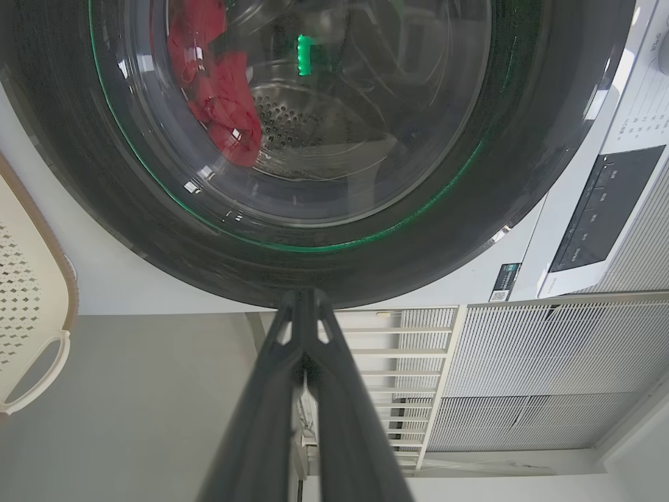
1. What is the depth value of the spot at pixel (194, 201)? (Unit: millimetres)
373 mm
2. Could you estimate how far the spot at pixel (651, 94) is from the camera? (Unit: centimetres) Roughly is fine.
36 cm
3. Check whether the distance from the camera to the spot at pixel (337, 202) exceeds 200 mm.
yes
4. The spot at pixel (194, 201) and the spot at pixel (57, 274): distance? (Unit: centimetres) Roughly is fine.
24 cm
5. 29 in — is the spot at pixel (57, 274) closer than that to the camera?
yes
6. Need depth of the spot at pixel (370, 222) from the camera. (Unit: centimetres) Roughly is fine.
39 cm
